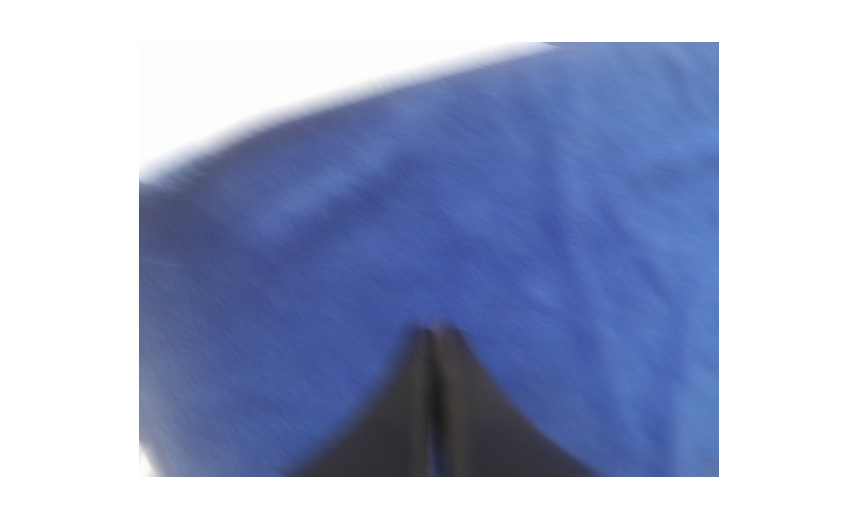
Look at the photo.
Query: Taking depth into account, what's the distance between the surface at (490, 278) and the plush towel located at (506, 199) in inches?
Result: 1.6
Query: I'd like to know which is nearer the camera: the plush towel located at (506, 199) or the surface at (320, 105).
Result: surface at (320, 105)
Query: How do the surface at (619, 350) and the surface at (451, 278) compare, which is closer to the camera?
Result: surface at (451, 278)
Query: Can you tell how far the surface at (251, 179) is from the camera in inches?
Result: 7.0
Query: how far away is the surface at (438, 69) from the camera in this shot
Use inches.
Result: 8.4
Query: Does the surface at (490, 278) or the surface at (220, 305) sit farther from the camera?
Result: surface at (490, 278)
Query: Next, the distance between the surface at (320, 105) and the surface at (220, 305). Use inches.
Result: 3.5
